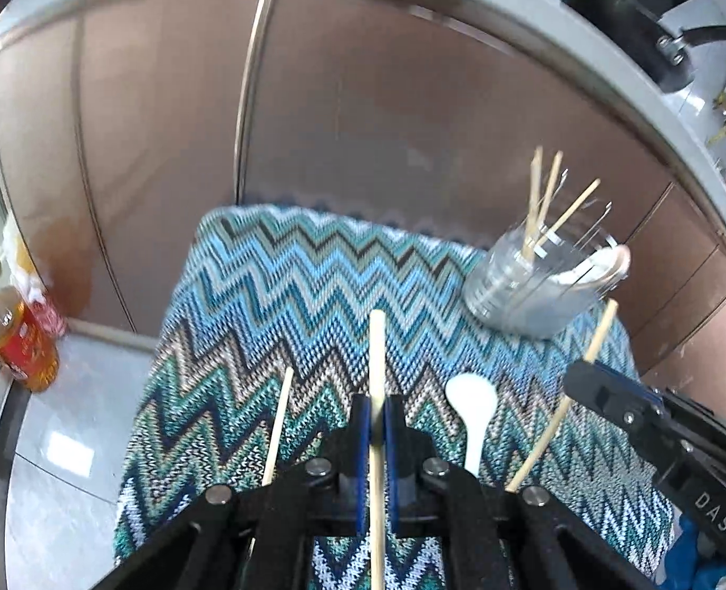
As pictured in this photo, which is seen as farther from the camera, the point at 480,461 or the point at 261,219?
the point at 261,219

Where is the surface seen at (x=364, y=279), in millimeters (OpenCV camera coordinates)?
(1, -16, 321)

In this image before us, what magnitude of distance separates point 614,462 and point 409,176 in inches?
15.96

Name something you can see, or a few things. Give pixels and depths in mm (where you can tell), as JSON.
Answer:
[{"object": "loose chopstick", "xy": [278, 427], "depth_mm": 203}, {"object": "wooden chopstick", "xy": [377, 354], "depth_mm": 123}, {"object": "zigzag-patterned cloth", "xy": [288, 301], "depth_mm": 279}, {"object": "white spoon", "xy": [472, 406], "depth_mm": 242}, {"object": "black pan", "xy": [641, 32]}, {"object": "oil bottle", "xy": [13, 332]}]

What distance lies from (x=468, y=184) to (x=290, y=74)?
233 mm

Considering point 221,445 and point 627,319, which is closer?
point 221,445

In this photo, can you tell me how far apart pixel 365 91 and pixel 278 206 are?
6.69 inches

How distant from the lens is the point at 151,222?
1.257 feet

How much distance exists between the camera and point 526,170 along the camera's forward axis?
32.8 cm

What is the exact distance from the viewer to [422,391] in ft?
0.834

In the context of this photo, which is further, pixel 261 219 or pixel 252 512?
pixel 261 219

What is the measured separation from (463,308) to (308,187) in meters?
0.222

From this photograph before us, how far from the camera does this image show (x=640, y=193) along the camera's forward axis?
1.043 ft

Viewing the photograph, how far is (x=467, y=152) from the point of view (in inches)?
12.62

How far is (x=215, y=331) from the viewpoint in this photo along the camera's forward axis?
0.768 ft

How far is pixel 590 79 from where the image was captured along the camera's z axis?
22.5 centimetres

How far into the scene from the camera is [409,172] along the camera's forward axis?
34.5 centimetres

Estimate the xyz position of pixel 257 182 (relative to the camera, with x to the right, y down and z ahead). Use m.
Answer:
(-0.125, -0.133, 0.353)
